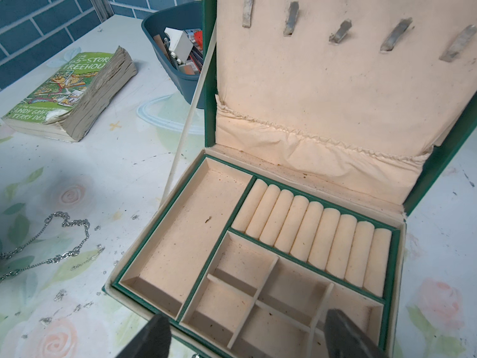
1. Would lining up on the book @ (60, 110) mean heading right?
no
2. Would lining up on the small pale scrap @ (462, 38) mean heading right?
yes
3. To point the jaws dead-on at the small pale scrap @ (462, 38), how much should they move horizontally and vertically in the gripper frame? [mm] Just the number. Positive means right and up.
(150, 114)
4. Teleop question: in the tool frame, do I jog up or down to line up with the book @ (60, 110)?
up
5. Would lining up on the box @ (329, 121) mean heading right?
yes
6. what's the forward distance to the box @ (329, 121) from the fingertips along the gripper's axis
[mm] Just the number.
162
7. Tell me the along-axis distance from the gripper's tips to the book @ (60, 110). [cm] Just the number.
28.5
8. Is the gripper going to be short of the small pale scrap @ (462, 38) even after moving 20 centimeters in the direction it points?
no
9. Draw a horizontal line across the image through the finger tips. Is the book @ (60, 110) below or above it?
above
